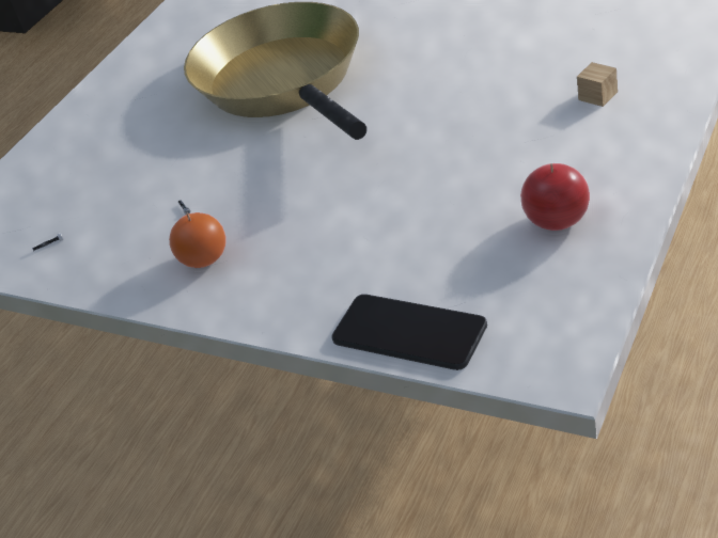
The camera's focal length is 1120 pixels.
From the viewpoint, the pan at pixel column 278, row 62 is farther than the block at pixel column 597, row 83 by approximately 24 cm.
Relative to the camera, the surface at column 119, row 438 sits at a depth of 198 cm.
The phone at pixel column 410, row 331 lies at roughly 110 cm from the camera.
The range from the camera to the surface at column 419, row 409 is 189 cm.
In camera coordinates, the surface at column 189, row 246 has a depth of 121 cm.
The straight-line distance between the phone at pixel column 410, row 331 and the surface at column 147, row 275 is 33 cm.
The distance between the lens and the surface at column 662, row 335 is 190 cm.
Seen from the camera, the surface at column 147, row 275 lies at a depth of 126 cm.
